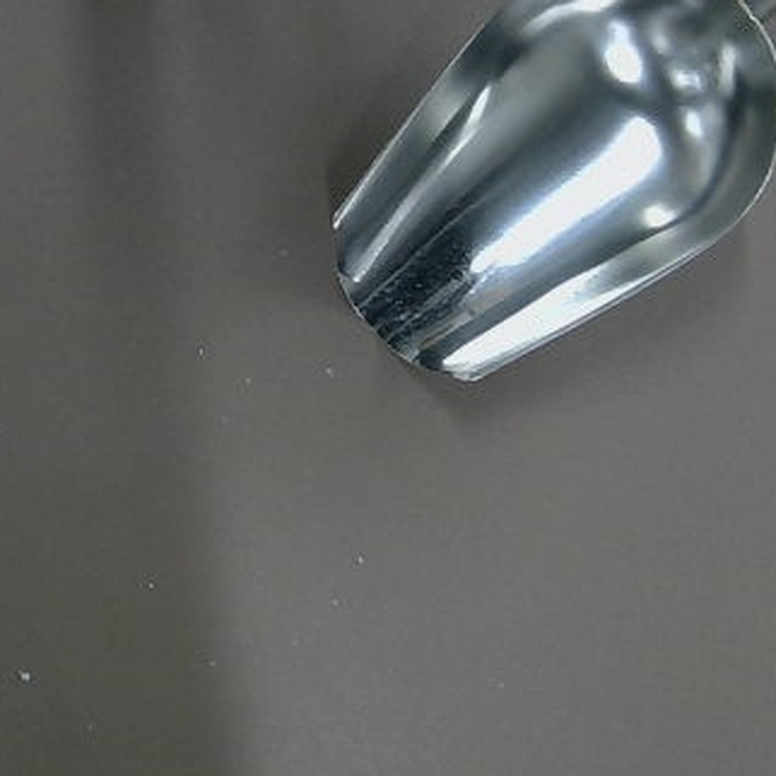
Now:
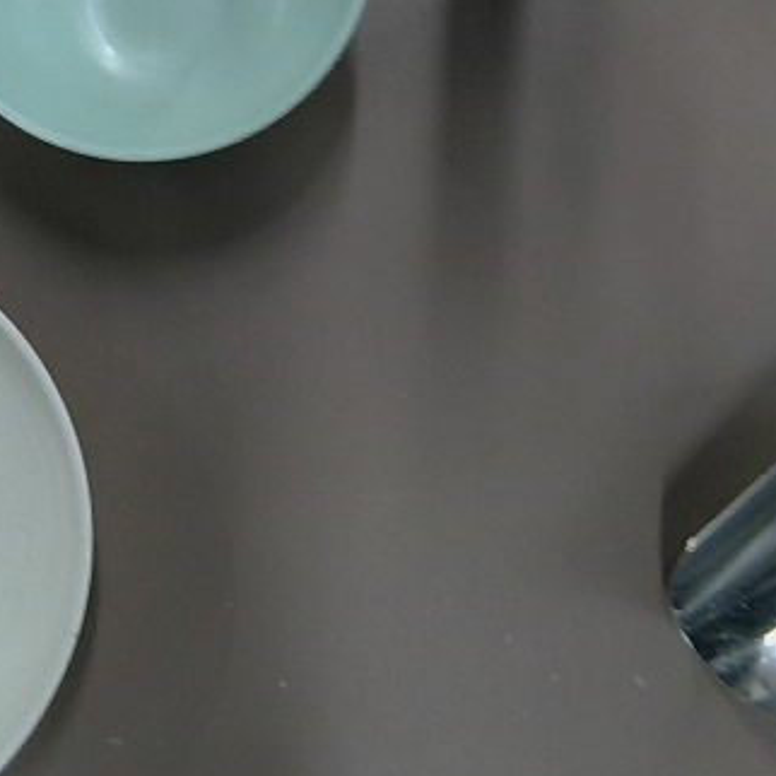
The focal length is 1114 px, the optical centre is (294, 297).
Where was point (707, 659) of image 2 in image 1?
[381, 333]
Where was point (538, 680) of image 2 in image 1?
[234, 383]
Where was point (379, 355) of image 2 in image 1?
[42, 100]
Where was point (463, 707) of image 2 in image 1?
[167, 419]
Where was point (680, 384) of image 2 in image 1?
[330, 82]
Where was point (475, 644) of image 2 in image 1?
[170, 358]
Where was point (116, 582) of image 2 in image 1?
out of view
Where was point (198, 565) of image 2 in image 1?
out of view
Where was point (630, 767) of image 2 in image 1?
[333, 451]
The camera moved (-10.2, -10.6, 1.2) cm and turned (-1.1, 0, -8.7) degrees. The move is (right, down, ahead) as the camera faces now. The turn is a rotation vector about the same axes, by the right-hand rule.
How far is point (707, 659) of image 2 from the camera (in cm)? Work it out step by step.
Match in image 1: (381, 333)
Lens distortion: small
Corrected for the turn = (381, 333) rotated by (1.1, 0, 8.7) degrees = (376, 324)
Disparity in y = 324 − 659 = -335 px
Pixels from centre = 324 − 297 = 27 px
Depth = (focal length × move down − pixels from centre × move ahead) ÷ disparity = (1114 × (-10.6) − 27 × 1.2) ÷ (-335) = (-11808.4 − 32.4) ÷ (-335) = -11840.8 ÷ (-335) = 35.3 cm
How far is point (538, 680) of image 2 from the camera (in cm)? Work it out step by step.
Match in image 1: (234, 383)
Lens distortion: small
Corrected for the turn = (234, 383) rotated by (1.1, 0, 8.7) degrees = (223, 352)
Disparity in y = 352 − 680 = -328 px
Pixels from centre = 352 − 297 = 55 px
Depth = (focal length × move down − pixels from centre × move ahead) ÷ disparity = (1114 × (-10.6) − 55 × 1.2) ÷ (-328) = (-11808.4 − 66) ÷ (-328) = -11874.4 ÷ (-328) = 36.2 cm
